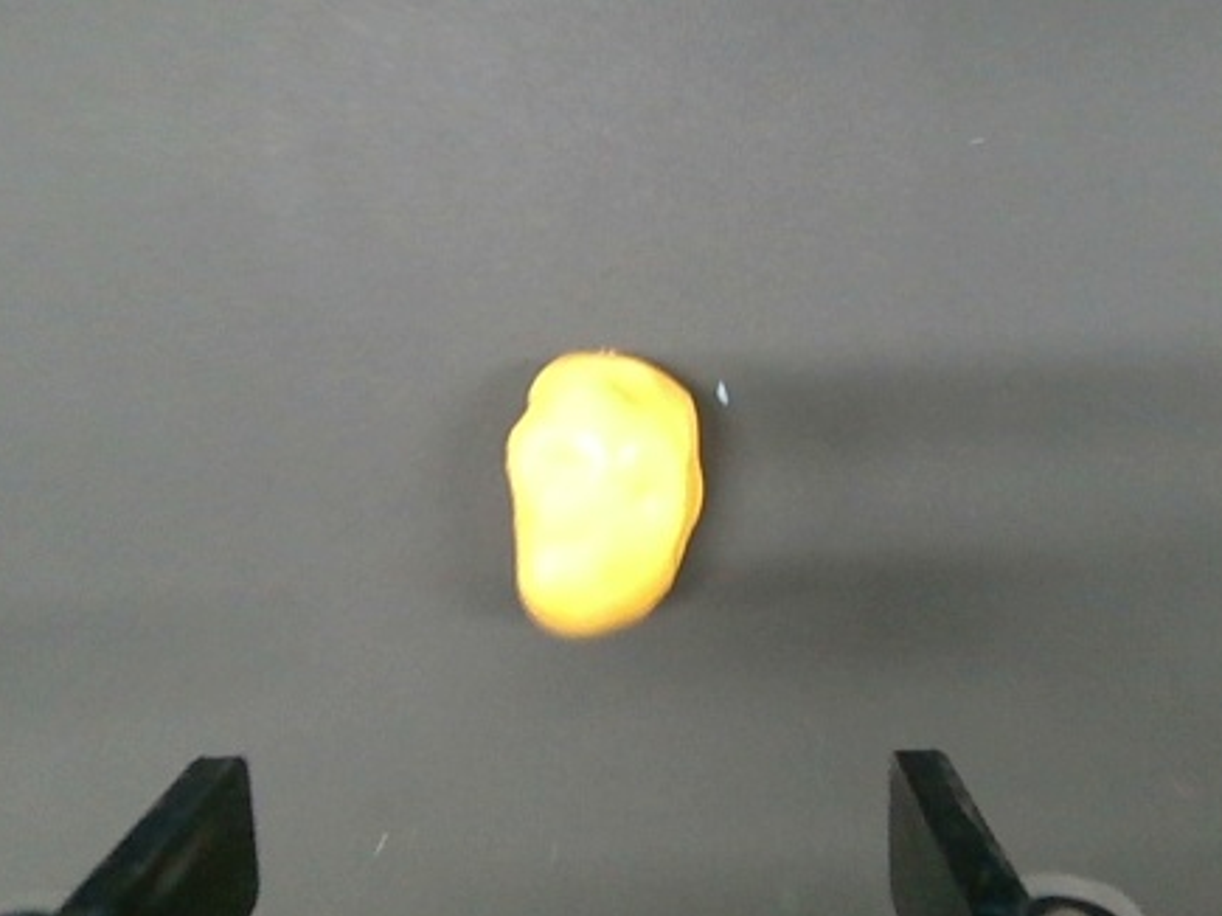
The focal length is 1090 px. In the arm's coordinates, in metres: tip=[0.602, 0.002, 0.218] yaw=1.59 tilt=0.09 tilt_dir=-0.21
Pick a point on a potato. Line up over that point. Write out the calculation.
Potato: pixel (602, 490)
Spot straight below the gripper: (621, 517)
Offset right in the image ≈ -0.006 m
Offset up in the image ≈ 0.009 m
Image right, in the arm's axes = (cos(yaw), sin(yaw)) = (cos(1.59), sin(1.59)) = (-0.019, 1.000)
Image up, in the arm's axes = (-sin(yaw), cos(yaw)) = (-1.000, -0.019)
Move = offset right × image right + offset up × image up = -0.006 × (-0.019, 1.000) + 0.009 × (-1.000, -0.019) = (-0.009, -0.006) m
New position = tip + move = (0.602, 0.002) + (-0.009, -0.006) = (0.593, -0.004) m
Distance to move = √((-0.009)² + (-0.006)²) = 0.011 m
Lined up to begin with (within 0.02 m)? 0.011 < 0.02, so yes
